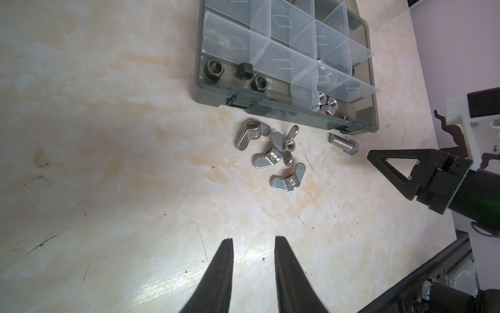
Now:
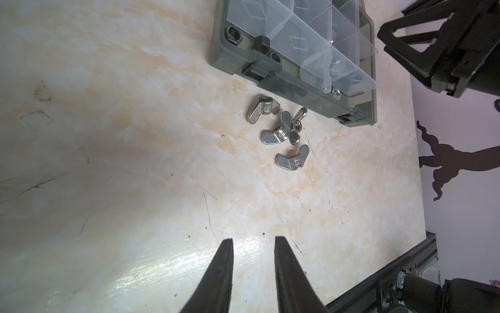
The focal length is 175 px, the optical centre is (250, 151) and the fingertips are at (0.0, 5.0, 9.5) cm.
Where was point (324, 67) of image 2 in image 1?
[312, 85]
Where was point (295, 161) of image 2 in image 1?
[291, 182]
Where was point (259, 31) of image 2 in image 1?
[241, 58]
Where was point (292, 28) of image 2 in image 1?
[273, 52]
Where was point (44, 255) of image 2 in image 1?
[52, 306]
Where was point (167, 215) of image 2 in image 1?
[162, 253]
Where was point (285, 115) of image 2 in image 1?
[276, 136]
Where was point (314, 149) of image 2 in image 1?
[312, 163]
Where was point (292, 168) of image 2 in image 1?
[288, 188]
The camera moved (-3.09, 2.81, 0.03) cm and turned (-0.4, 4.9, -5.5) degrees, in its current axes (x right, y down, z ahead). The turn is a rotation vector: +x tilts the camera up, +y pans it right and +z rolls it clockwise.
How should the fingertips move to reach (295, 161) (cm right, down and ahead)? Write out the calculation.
Match in image 1: (291, 182)
Lens distortion: small
Without the rotation = (291, 182) rotated by (0.4, -4.9, 5.5) degrees = (272, 183)
Parallax in x = 272 − 295 = -23 px
Pixels from centre = 272 − 250 = 22 px
Depth = (focal length × move right − pixels from centre × move ahead) / parallax = (175 × (-3.09) − 22 × 0.03) / (-23) = (-540.75 − 0.66) / (-23) = -541.41 / (-23) = 23.5 cm
Right of the camera = (x − centre x) × depth / focal length = (295 − 250) × 23.5 / 175 = 6.0 cm
Down from the camera = (y − centre y) × depth / focal length = (161 − 151) × 23.5 / 175 = 1.3 cm
Offset = (right, down, depth) − fingertips = (6.0, 1.3, 23.5) − (0.0, 5.0, 9.5) = (6.0, -3.7, 14.0) cm
Between the fingers? no
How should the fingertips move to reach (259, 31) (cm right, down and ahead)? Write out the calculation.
Match in image 1: (241, 58)
Lens distortion: small
Without the rotation = (241, 58) rotated by (0.4, -4.9, 5.5) degrees = (235, 55)
Parallax in x = 235 − 259 = -24 px
Pixels from centre = 235 − 250 = -15 px
Depth = (focal length × move right − pixels from centre × move ahead) / parallax = (175 × (-3.09) − (-15) × 0.03) / (-24) = (-540.75 − (-0.45)) / (-24) = -540.3 / (-24) = 22.5 cm
Right of the camera ≈ 1.1 cm
Down from the camera ≈ -14.5 cm
Offset = (right, down, depth) − fingertips = (1.1, -14.5, 22.5) − (0.0, 5.0, 9.5) = (1.1, -19.5, 13.0) cm
Between the fingers? no
